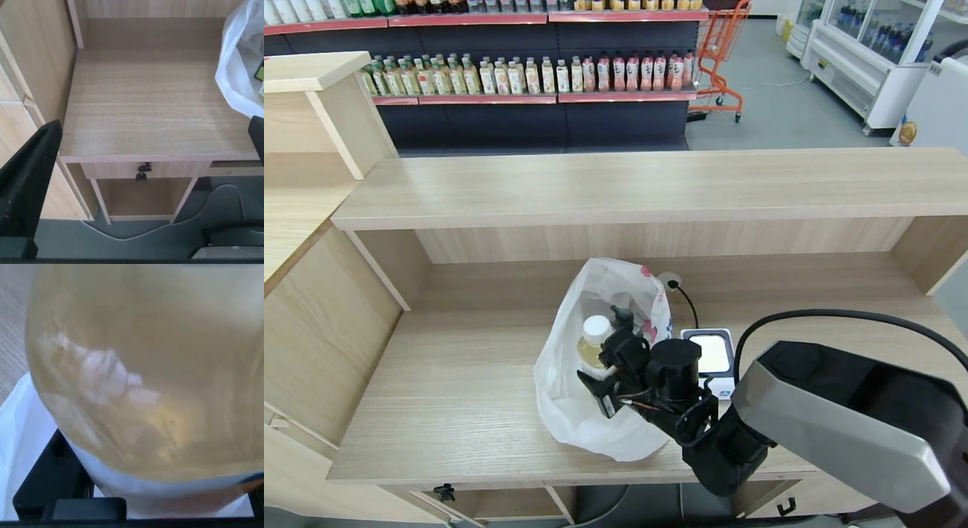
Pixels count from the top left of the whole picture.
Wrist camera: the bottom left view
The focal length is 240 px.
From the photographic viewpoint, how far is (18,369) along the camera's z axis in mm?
262

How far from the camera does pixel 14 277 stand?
0.35m

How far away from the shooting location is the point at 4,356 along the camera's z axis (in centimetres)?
27.3

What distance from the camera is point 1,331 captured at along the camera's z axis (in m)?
0.29
